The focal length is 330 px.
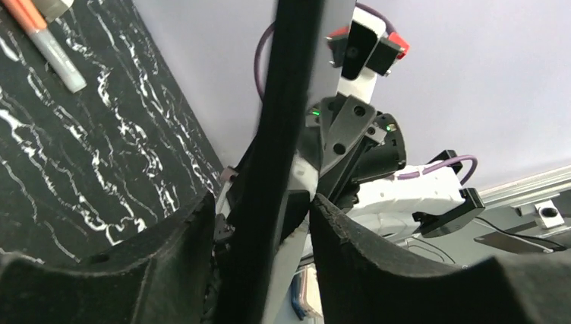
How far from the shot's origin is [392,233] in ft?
1.692

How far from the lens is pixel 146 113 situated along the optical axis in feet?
1.676

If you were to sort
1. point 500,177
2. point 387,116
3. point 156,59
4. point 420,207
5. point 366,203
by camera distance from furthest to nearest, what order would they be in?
point 500,177, point 156,59, point 420,207, point 366,203, point 387,116

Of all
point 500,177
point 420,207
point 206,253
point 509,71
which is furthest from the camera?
point 500,177

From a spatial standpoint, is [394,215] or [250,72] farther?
[250,72]

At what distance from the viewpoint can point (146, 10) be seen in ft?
2.055

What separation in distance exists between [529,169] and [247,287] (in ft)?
2.896

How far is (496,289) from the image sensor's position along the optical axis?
0.035 metres

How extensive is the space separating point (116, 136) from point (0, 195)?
0.179 meters

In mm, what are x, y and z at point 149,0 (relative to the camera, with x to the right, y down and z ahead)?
(-270, -321, 630)

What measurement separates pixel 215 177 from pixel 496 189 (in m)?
0.645

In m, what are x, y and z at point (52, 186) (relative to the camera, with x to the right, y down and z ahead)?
(-0.228, 0.024, 0.305)

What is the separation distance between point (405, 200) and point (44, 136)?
0.414 meters

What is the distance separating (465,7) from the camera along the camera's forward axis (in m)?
0.626

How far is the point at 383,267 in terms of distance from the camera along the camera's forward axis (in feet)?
0.219

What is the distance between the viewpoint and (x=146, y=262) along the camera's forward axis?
69mm

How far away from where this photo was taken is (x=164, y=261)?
0.246ft

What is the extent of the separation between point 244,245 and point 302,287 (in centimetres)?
84.9

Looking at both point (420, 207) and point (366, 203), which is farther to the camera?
point (420, 207)

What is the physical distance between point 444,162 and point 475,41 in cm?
34.0

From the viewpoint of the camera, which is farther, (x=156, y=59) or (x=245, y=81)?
(x=245, y=81)

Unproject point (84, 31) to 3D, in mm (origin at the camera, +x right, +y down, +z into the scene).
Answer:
(-278, -180, 433)

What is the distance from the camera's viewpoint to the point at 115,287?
50 millimetres
